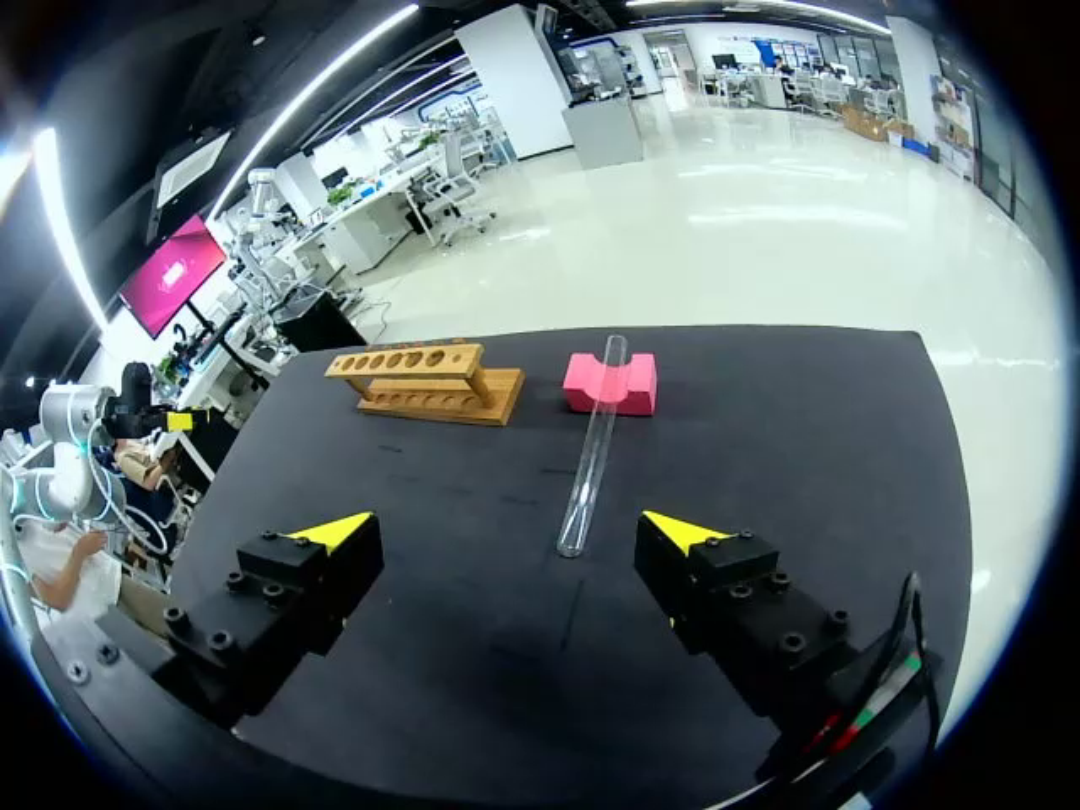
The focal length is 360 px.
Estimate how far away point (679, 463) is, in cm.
26.7
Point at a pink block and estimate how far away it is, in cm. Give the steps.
Position in the image: (631, 387)
Opposite edges: (564, 383), (655, 383)
Size in pixels = 655 - 564 = 91 px
Actual size: about 8.0 cm
Distance = focal length * actual size / size in pixels = 360 * 8.0 / 91 = 31.6 cm
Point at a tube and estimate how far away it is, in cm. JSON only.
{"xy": [601, 422], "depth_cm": 31.3}
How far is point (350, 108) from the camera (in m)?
4.210
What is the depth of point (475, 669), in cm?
21.5
